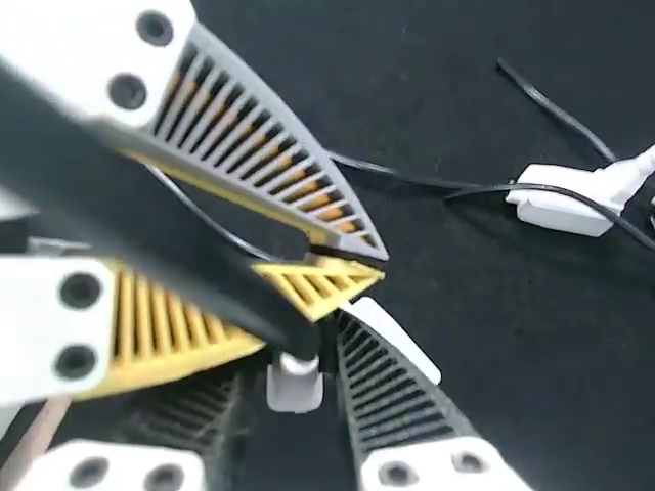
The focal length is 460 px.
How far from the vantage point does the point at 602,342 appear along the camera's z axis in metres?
0.228

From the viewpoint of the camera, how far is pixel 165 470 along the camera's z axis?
0.071 metres

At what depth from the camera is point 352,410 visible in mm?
88

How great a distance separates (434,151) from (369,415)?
8.38 inches

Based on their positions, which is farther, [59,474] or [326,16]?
[326,16]

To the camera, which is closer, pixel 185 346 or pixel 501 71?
pixel 185 346

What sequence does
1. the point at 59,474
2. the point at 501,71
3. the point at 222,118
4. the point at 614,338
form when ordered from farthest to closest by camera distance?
the point at 501,71, the point at 614,338, the point at 222,118, the point at 59,474

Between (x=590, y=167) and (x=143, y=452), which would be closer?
(x=143, y=452)

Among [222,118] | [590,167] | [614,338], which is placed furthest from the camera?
[590,167]

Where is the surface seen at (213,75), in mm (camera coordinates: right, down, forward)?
(-20, -29, 84)

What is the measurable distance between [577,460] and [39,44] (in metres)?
0.240

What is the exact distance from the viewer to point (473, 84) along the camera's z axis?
0.987ft

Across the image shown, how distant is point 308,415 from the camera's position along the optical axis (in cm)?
20.5

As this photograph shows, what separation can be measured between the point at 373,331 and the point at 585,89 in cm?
27.7

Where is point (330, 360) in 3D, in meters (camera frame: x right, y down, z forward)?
(0.002, 0.030, 0.114)

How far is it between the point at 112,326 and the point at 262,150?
43 millimetres

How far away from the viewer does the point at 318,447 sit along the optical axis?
7.86 inches

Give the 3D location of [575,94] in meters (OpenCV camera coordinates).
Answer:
(0.164, -0.093, 0.302)

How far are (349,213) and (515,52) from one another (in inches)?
10.67

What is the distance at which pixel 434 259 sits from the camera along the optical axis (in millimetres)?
243

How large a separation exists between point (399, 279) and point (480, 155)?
0.316 feet

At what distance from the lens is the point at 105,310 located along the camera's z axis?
74 mm

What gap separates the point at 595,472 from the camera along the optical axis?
0.201 meters
